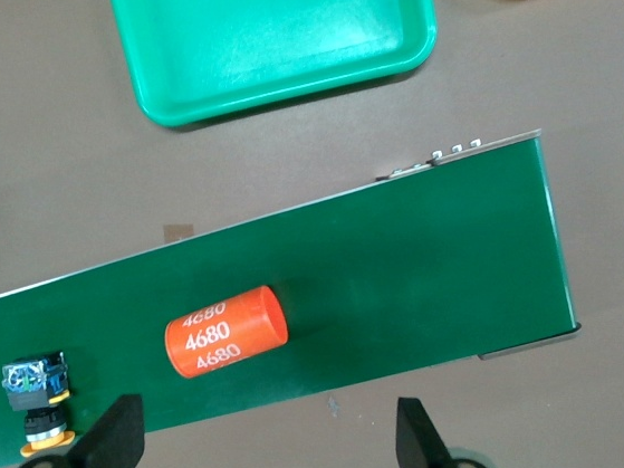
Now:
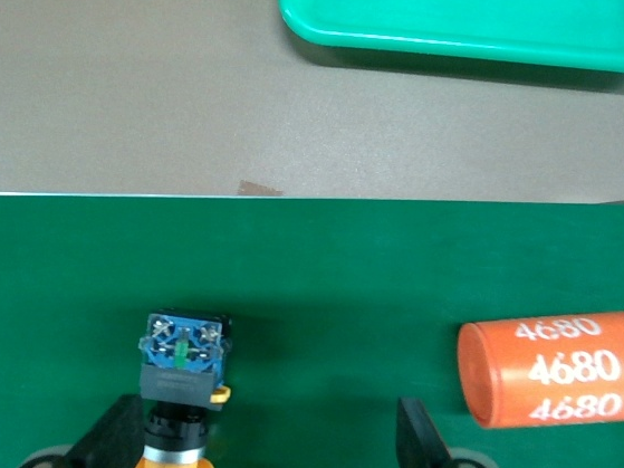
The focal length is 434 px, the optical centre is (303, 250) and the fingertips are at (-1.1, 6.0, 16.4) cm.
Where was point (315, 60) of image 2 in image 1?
[182, 130]
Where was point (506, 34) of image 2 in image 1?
[301, 68]
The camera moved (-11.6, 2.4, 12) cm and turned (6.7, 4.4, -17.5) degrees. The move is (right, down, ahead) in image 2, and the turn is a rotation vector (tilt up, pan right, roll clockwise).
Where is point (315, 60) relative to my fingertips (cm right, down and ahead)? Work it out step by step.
Same point in image 1: (182, 130)
Lens distortion: small
With the camera's turn undone = (182, 130) rotated by (-6.7, -4.4, 17.5) degrees = (184, 145)
Shift in x = 184 - 315 = -131 px
Pixels from centre = 184 - 303 = -119 px
Depth = (focal length · move right - pixels from centre · move ahead) / shift = (434 · (-11.6) - (-119) · 12) / (-131) = (-5034.4 - (-1428)) / (-131) = -3606.4 / (-131) = 27.5 cm
Right of the camera = (x - centre x) · depth / focal length = (315 - 303) · 27.5 / 434 = 0.8 cm
Down from the camera = (y - centre y) · depth / focal length = (60 - 250) · 27.5 / 434 = -12.0 cm
From the fingertips = (right, down, depth) - fingertips = (0.8, -12.0, 27.5) - (-1.1, 6.0, 16.4) = (1.9, -18.0, 11.1) cm
Is that point where the fingertips would close? no
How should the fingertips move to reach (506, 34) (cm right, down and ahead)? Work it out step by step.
Same point in image 1: (301, 68)
Lens distortion: small
With the camera's turn undone = (301, 68) rotated by (-6.7, -4.4, 17.5) degrees = (314, 127)
Shift in x = 314 - 506 = -192 px
Pixels from centre = 314 - 303 = 11 px
Depth = (focal length · move right - pixels from centre · move ahead) / shift = (434 · (-11.6) - 11 · 12) / (-192) = (-5034.4 - 132) / (-192) = -5166.4 / (-192) = 26.9 cm
Right of the camera ≈ 12.8 cm
Down from the camera ≈ -13.6 cm
From the fingertips = (right, down, depth) - fingertips = (12.8, -13.6, 26.9) - (-1.1, 6.0, 16.4) = (13.9, -19.6, 10.5) cm
Is that point where the fingertips would close? no
